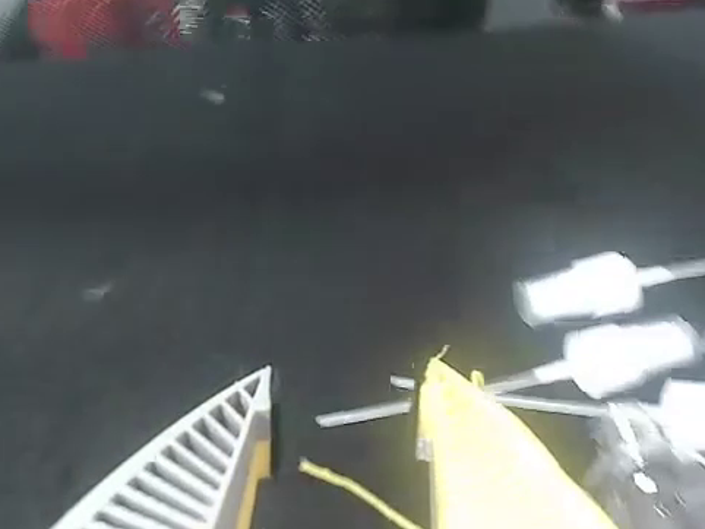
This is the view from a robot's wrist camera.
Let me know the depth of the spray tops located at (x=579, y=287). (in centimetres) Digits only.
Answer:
28.6
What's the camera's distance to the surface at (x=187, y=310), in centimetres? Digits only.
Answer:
31.3
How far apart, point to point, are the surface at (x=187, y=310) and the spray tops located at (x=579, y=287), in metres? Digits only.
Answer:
0.178
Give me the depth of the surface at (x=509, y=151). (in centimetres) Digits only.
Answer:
35.6
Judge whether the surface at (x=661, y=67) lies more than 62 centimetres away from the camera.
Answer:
Nope
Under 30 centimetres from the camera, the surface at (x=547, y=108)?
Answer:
Nope
